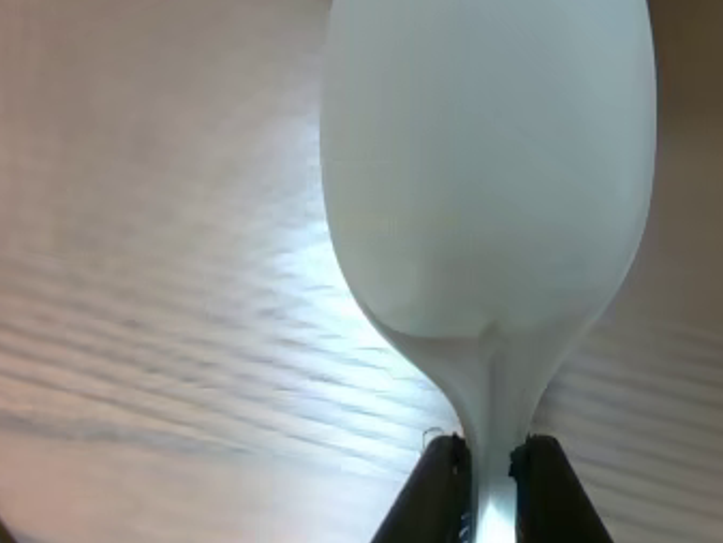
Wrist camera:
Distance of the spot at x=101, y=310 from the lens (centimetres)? approximately 18.1 cm
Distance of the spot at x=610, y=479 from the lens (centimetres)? approximately 18.7 cm
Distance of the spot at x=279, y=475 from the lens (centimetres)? approximately 20.1 cm
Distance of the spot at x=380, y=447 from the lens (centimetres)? approximately 19.2 cm
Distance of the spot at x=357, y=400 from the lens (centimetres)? approximately 18.4 cm
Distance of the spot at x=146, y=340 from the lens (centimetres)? approximately 18.4 cm
